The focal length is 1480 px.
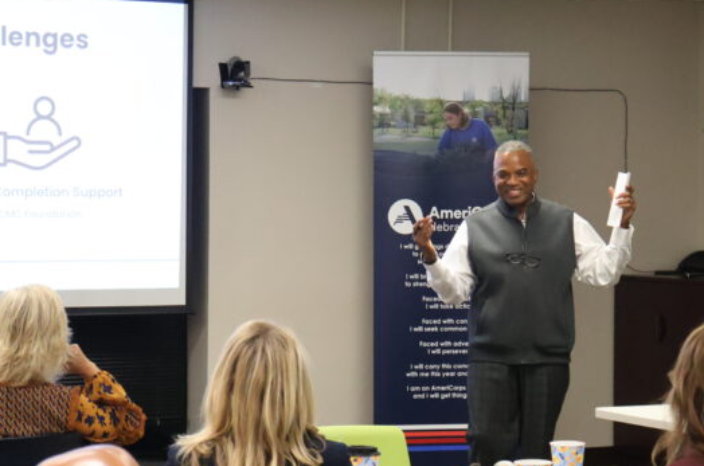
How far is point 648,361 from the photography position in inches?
337

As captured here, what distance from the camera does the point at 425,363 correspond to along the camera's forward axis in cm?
799

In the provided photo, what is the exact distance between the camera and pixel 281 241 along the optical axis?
8078mm

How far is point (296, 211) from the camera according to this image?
8112 millimetres

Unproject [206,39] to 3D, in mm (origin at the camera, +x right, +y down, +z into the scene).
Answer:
(-773, -1026, 7852)

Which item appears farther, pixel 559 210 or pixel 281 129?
pixel 281 129

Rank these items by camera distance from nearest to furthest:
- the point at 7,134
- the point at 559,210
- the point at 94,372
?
the point at 94,372 → the point at 559,210 → the point at 7,134

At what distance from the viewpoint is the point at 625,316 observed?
28.8ft

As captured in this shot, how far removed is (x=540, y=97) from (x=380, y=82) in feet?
3.78

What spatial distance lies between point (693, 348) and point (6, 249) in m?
5.02

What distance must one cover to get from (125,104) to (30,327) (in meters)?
3.61

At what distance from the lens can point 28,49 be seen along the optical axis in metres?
7.51

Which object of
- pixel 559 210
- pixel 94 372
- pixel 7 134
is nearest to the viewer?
pixel 94 372

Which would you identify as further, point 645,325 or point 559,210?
point 645,325

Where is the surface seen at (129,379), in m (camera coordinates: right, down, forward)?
(-1.21, 0.80, 8.14)

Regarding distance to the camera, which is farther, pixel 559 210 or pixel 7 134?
pixel 7 134

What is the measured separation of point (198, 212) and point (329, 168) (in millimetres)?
761

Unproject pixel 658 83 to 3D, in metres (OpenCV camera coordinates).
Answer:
(1.86, -0.90, 8.89)

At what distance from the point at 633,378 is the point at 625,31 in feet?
6.75

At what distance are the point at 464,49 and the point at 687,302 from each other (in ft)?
6.27

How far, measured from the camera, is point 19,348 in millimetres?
4229

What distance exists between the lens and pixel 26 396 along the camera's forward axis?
4.22 meters

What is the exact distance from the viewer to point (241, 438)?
3.17m
